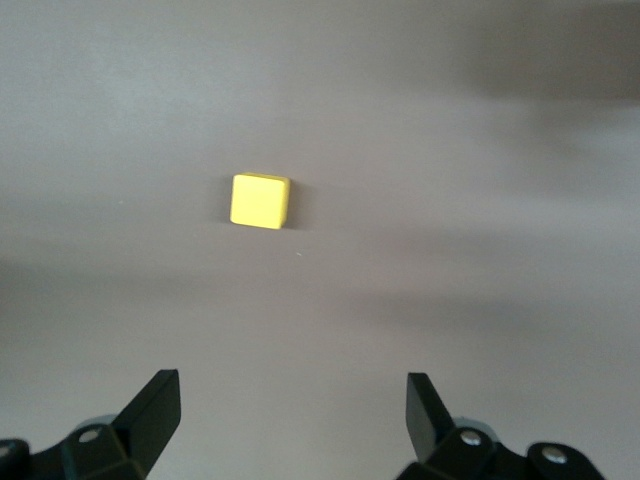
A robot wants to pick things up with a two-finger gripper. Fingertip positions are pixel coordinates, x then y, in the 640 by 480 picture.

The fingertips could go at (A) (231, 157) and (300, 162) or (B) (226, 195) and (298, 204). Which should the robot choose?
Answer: B

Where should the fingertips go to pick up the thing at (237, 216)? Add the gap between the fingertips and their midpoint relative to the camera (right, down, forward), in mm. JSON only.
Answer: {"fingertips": [[229, 194], [295, 202]], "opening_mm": 72, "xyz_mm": [-64, -46, 414]}

